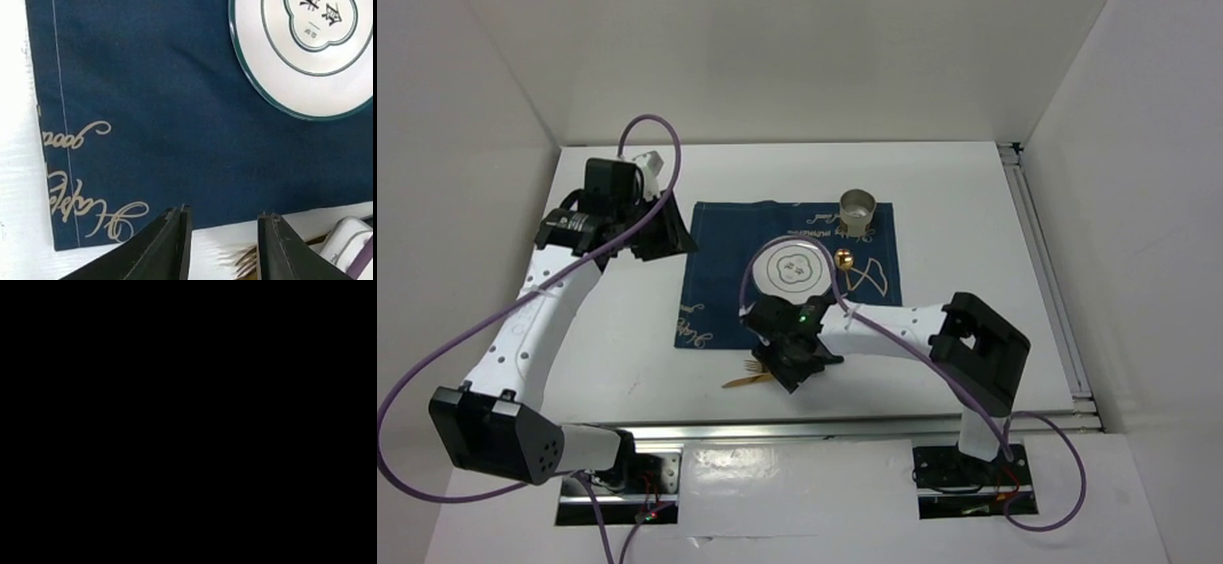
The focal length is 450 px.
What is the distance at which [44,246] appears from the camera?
351mm

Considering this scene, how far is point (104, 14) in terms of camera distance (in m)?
0.338

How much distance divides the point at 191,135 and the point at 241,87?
2.29 inches

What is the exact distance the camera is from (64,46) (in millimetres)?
334

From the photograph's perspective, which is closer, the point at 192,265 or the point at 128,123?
the point at 128,123

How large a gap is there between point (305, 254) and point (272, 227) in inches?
0.88

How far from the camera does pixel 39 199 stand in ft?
1.134

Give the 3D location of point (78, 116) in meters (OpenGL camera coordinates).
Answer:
(-0.078, 0.016, -0.342)

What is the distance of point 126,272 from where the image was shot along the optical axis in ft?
0.302

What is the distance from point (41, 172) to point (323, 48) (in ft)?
0.834

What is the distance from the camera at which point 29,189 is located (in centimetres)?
34.2

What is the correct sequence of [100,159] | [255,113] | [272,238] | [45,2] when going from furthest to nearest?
1. [255,113]
2. [100,159]
3. [45,2]
4. [272,238]

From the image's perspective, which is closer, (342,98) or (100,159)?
(100,159)

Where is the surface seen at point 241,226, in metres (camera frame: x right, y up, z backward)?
(0.049, -0.078, -0.398)

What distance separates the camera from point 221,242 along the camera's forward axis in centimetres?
39.5

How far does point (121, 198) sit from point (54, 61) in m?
0.113

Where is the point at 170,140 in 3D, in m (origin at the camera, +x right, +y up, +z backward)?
(-0.012, -0.001, -0.364)

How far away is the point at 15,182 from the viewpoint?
339 millimetres

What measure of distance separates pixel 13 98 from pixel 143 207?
12.4 cm

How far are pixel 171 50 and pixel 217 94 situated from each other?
0.050 metres

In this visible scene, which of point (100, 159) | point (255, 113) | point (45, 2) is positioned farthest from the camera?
point (255, 113)

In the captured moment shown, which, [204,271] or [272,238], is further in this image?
[204,271]

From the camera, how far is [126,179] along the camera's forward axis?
1.176 ft
